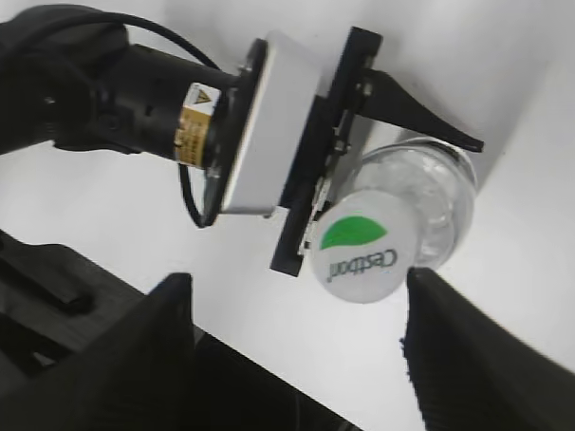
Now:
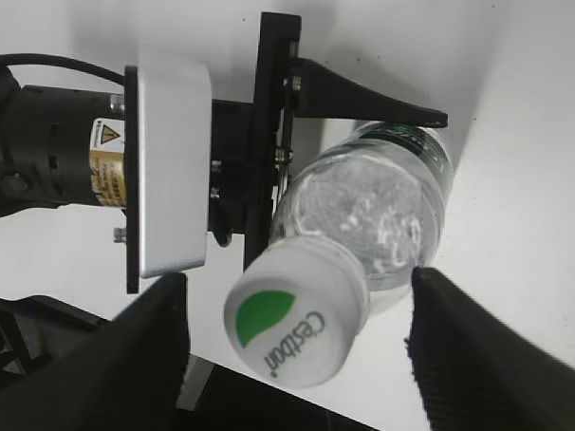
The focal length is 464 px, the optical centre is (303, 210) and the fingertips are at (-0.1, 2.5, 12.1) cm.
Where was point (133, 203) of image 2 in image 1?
[234, 147]
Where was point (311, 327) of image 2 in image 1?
[384, 259]
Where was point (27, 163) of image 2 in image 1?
[127, 107]
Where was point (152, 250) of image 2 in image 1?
[239, 189]
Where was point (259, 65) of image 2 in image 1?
[340, 68]
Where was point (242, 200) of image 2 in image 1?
[303, 173]
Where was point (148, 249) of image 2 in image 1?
[237, 188]
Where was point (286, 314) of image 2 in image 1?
[369, 242]
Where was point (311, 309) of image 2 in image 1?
[392, 247]
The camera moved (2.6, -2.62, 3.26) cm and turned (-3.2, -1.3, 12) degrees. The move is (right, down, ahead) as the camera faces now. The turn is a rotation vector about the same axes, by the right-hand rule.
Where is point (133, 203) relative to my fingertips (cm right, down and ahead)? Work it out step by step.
In image 1: (234, 147)
Lens distortion: small
With the camera's turn undone = (234, 147) rotated by (3.2, 1.3, -12) degrees = (230, 136)
Disparity in x = 230 - 133 = 97 px
Pixels from centre = 230 - 303 = -73 px
Depth = (focal length · move right - pixels from centre · move ahead) / disparity = (464 · 2.6 - (-73) · 3.26) / 97 = (1206.4 - (-237.98)) / 97 = 1444.38 / 97 = 14.9 cm
Right of the camera = (x - centre x) · depth / focal length = (133 - 303) · 14.9 / 464 = -5.5 cm
Down from the camera = (y - centre y) · depth / focal length = (203 - 210) · 14.9 / 464 = -0.2 cm
From the fingertips = (right, down, depth) - fingertips = (-5.5, -0.2, 14.9) - (-0.1, 2.5, 12.1) = (-5.4, -2.7, 2.8) cm
Would closing now pinch that exact spot? no
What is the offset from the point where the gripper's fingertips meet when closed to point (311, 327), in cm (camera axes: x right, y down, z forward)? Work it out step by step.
In image 1: (384, 259)
Lens distortion: small
With the camera's turn undone = (384, 259) rotated by (3.2, 1.3, -12) degrees = (400, 214)
Disparity in y = 214 - 327 = -113 px
Pixels from centre = 214 - 210 = 4 px
Depth = (focal length · move down - pixels from centre · move ahead) / disparity = (464 · (-2.62) - 4 · 3.26) / (-113) = (-1215.68 - 13.04) / (-113) = -1228.72 / (-113) = 10.9 cm
Right of the camera = (x - centre x) · depth / focal length = (311 - 303) · 10.9 / 464 = 0.2 cm
Down from the camera = (y - centre y) · depth / focal length = (327 - 210) · 10.9 / 464 = 2.7 cm
From the fingertips = (right, down, depth) - fingertips = (0.2, 2.7, 10.9) - (-0.1, 2.5, 12.1) = (0.3, 0.2, -1.2) cm
Would closing now pinch that exact spot? yes
